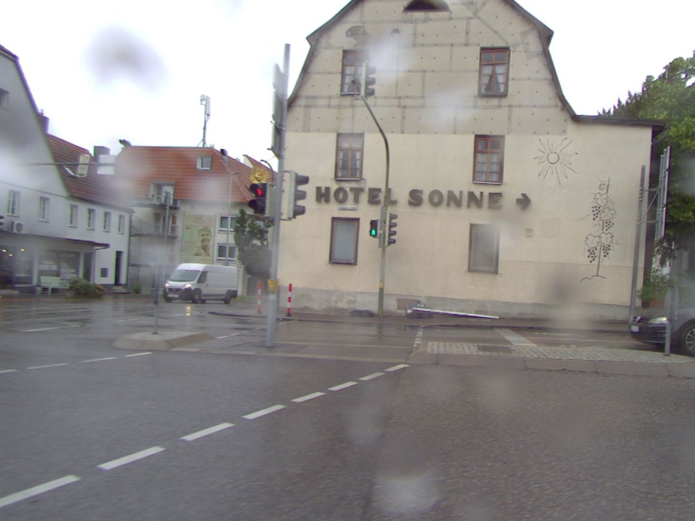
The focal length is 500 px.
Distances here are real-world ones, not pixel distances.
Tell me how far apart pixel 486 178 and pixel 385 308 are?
5.71 m

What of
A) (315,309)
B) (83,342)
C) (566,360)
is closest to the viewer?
(566,360)

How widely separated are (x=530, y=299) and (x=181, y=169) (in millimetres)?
42186

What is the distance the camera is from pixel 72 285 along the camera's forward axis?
90.7 feet

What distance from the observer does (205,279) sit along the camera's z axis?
32142mm

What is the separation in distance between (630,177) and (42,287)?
30.5 m

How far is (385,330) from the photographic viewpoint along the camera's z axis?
1807 cm

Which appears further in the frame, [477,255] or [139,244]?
[139,244]

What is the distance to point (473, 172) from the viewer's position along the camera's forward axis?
17.9 meters

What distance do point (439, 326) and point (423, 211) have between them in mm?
3995

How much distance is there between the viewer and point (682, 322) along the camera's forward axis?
30.7 feet

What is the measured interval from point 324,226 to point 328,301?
2.69m

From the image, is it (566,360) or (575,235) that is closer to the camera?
(566,360)

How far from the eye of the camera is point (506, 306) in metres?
17.3

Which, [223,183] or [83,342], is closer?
[83,342]

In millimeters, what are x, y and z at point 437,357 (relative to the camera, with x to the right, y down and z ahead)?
(1387, 1431, 7667)

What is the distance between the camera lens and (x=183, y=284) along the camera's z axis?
3116 cm

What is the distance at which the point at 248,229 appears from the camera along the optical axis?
48116mm

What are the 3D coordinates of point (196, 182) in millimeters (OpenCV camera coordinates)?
(-14842, -7354, 50628)

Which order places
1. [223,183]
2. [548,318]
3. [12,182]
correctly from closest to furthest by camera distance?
[548,318], [12,182], [223,183]

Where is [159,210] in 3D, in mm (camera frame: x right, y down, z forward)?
(-19127, -4845, 52444)

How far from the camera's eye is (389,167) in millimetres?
18401

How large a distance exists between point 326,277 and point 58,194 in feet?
69.4
